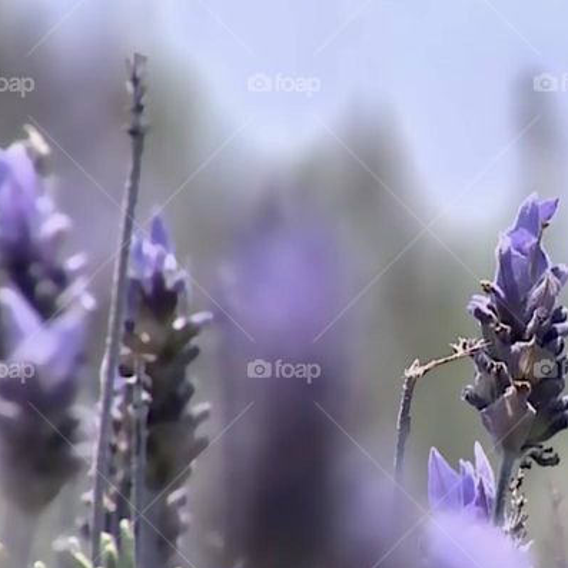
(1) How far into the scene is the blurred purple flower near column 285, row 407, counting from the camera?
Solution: The depth is 290 mm.
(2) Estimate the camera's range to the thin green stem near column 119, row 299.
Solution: Looks like 308 mm.
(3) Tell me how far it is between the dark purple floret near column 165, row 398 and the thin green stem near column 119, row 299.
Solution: Roughly 68 mm in a straight line.
